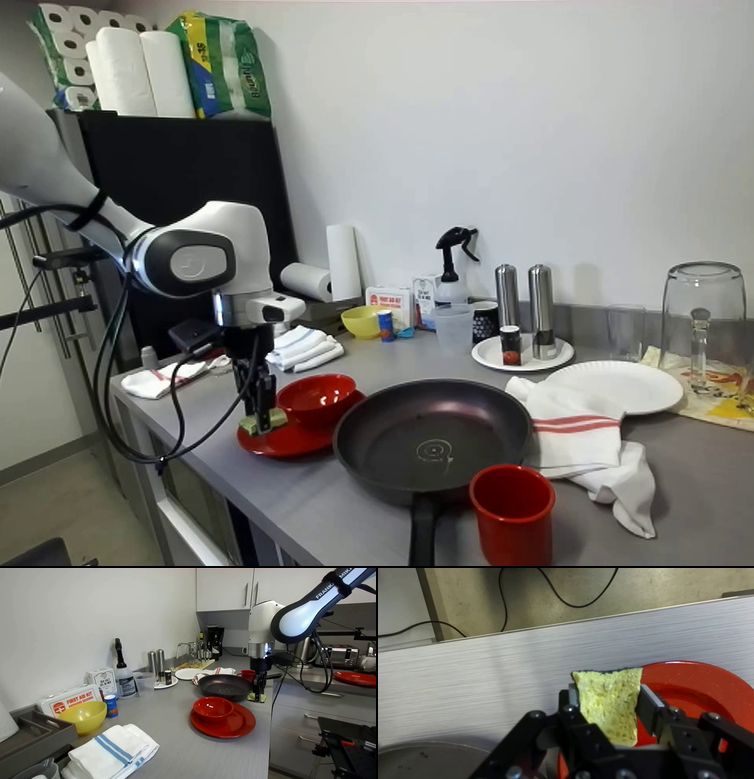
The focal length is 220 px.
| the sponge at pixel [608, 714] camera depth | 6.2 in |
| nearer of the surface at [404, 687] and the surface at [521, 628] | the surface at [404, 687] |
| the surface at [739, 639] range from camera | 9.6 in |
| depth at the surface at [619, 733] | 6.2 in |
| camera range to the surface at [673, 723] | 4.3 in |
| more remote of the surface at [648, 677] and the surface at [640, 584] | the surface at [640, 584] |
